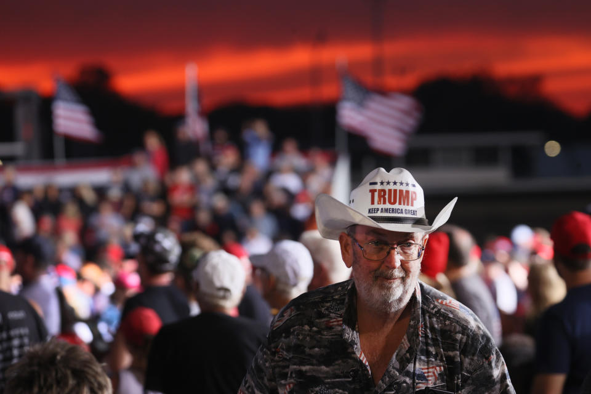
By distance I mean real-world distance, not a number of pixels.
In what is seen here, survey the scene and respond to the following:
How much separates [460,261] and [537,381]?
6.41 ft

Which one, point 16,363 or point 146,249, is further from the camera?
point 146,249

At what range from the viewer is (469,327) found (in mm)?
2404

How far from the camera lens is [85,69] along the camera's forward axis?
39.9 metres

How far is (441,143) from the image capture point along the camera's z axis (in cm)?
4453

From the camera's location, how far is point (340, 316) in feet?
8.36

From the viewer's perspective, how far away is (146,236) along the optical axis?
5.15 meters

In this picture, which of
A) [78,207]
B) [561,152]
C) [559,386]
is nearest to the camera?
[559,386]

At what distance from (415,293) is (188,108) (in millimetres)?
24586

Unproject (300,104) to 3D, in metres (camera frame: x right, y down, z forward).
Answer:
(0.30, -5.95, 45.84)

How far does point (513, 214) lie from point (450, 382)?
2892 centimetres

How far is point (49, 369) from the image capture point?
8.35ft

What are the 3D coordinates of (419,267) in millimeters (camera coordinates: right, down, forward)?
(436, 248, 2506)

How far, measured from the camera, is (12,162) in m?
27.9

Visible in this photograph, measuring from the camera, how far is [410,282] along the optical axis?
2480 mm

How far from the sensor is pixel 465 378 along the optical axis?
236 centimetres

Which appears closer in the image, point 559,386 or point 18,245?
point 559,386

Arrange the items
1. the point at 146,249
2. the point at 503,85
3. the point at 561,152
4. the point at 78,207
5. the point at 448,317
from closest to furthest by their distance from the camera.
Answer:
1. the point at 448,317
2. the point at 146,249
3. the point at 78,207
4. the point at 561,152
5. the point at 503,85

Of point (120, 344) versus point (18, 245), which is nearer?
point (120, 344)

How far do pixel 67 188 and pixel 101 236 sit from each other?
3.79 meters

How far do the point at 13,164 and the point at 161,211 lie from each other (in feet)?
30.1

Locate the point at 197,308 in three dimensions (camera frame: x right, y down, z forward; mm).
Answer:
(-728, 828, 5289)

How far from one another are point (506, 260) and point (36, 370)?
1125cm
